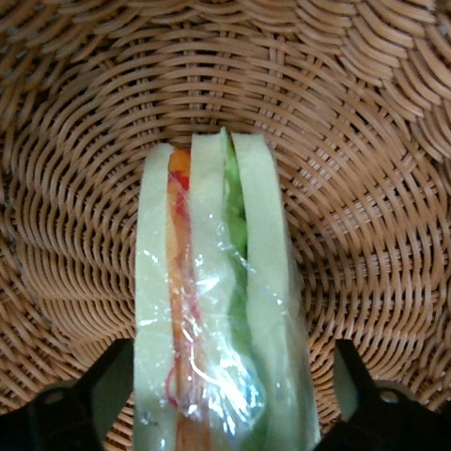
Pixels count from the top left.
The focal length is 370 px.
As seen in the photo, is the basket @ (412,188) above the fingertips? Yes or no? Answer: Yes.
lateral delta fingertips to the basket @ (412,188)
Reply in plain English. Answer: Seen from the wrist camera, the basket @ (412,188) is offset from the fingertips by 72 millimeters right.
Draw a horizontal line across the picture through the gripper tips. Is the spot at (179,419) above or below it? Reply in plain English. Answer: In the picture, the spot at (179,419) is below the gripper tips.
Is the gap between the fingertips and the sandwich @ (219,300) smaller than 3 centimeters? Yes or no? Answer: no
